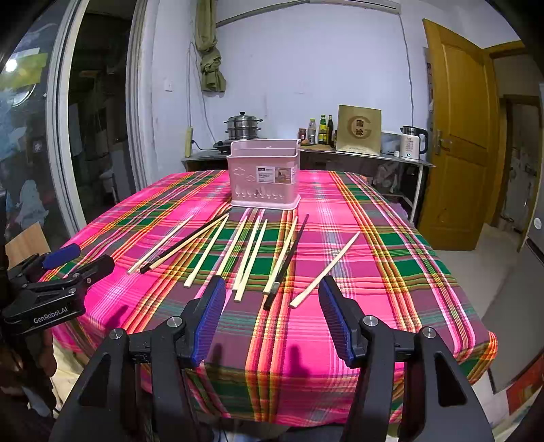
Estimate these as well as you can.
**How much farther from the viewer is the spot at pixel column 223, row 163 than the spot at pixel column 380, row 206?
[1] 171 centimetres [2] 385 centimetres [3] 114 centimetres [4] 257 centimetres**
3

**The spot at pixel column 144, row 291 from the spot at pixel column 412, row 269, distance?
[1] 35 centimetres [2] 17 centimetres [3] 75 centimetres [4] 8 centimetres**
1

**Depth of the spot at pixel column 298, row 293 from the viewer?
[1] 22 centimetres [2] 14 centimetres**
1

**The spot at pixel column 363, row 391 or the spot at pixel column 412, row 269: which one is nearer the camera?
[1] the spot at pixel column 412, row 269 [2] the spot at pixel column 363, row 391**
2

**Range to the spot at pixel column 261, row 149?
[1] 85 centimetres [2] 43 centimetres**
2

**Give me the depth of the spot at pixel column 144, row 291.
[1] 70 centimetres [2] 48 centimetres [3] 22 centimetres [4] 32 centimetres**
3

